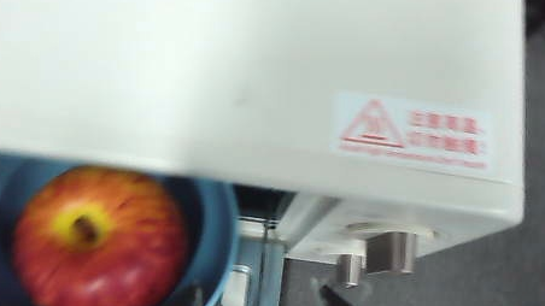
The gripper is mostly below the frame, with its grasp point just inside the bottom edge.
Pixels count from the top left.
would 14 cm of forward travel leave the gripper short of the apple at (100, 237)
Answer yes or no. no
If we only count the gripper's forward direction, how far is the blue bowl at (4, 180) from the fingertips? approx. 10.9 cm
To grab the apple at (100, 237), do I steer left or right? left
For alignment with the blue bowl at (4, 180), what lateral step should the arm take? left 11.2 cm
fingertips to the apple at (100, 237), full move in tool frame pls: left 6.6 cm, down 2.6 cm, forward 8.7 cm
